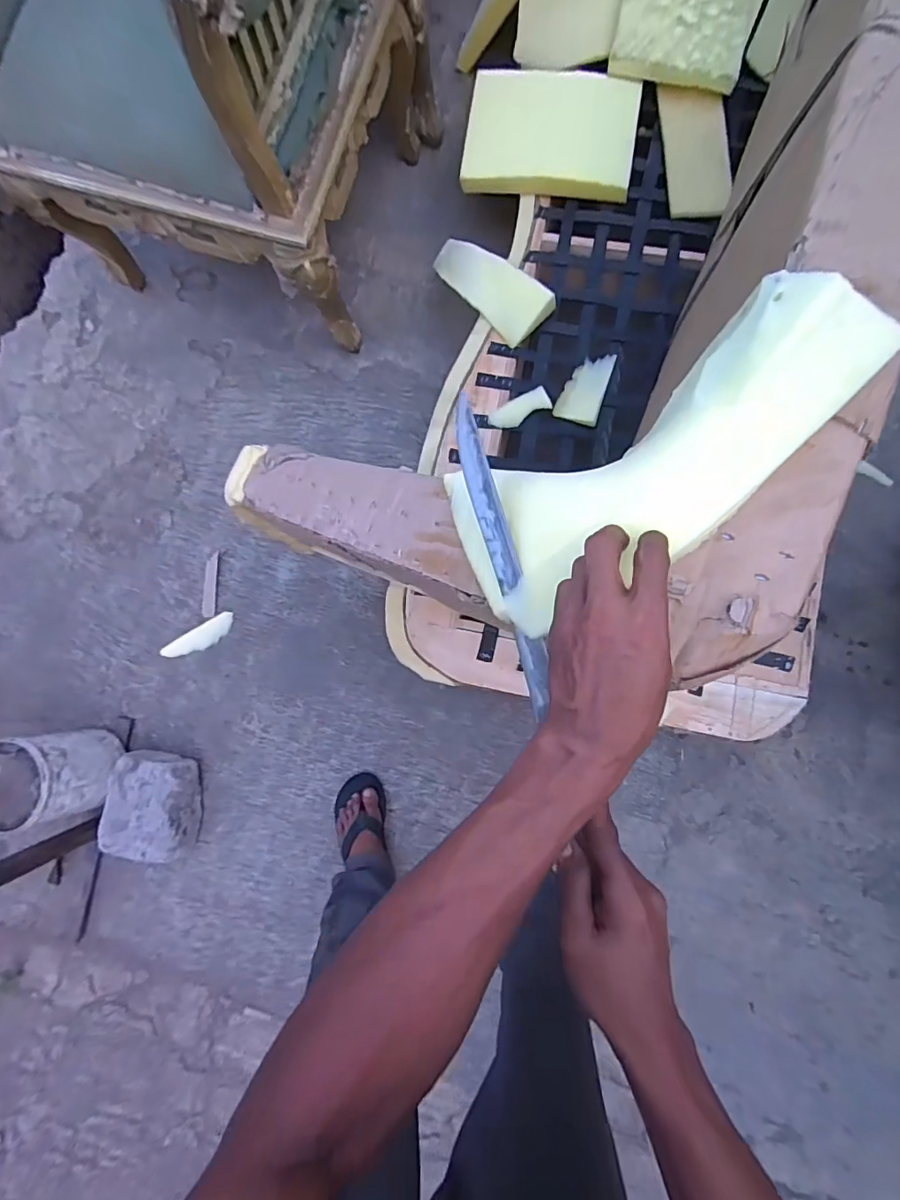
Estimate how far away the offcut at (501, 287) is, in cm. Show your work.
Edge pixels: (450, 239), (537, 327)
True size ~ 26.3 cm
Size in pixels = sqrt((537 - 450)**2 + (327 - 239)**2) = 124 px
Focal length ~ 500 px
Distance = focal length * true size / size in pixels = 500 * 26.3 / 124 = 106.0 cm
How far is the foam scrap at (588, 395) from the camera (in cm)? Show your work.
Edge pixels: (611, 354), (587, 426)
True size ~ 15.1 cm
Size in pixels = sqrt((611 - 587)**2 + (426 - 354)**2) = 76 px
Distance = focal length * true size / size in pixels = 500 * 15.1 / 76 = 99.3 cm
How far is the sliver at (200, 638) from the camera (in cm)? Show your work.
Edge pixels: (163, 656), (233, 615)
True size ~ 18.5 cm
Size in pixels = sqrt((233 - 163)**2 + (656 - 615)**2) = 81 px
Distance = focal length * true size / size in pixels = 500 * 18.5 / 81 = 114.2 cm
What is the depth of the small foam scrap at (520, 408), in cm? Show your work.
Edge pixels: (489, 425), (547, 394)
True size ~ 13.4 cm
Size in pixels = sqrt((547 - 489)**2 + (425 - 394)**2) = 66 px
Distance = focal length * true size / size in pixels = 500 * 13.4 / 66 = 101.5 cm
